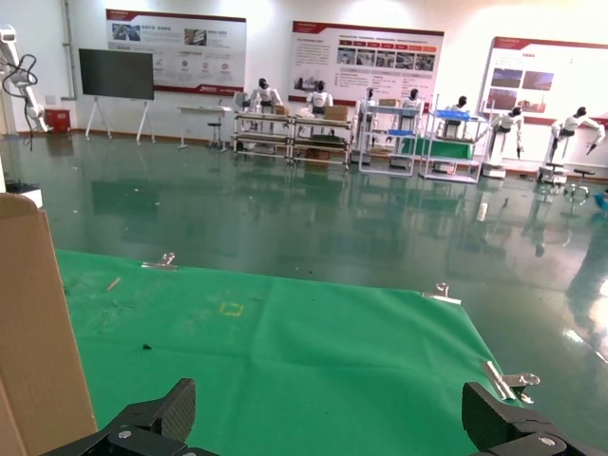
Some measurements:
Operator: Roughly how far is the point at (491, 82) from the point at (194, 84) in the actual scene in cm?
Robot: 453
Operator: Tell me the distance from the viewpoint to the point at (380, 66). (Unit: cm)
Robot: 560
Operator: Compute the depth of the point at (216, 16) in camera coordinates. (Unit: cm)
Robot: 555
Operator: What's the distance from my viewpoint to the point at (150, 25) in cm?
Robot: 564
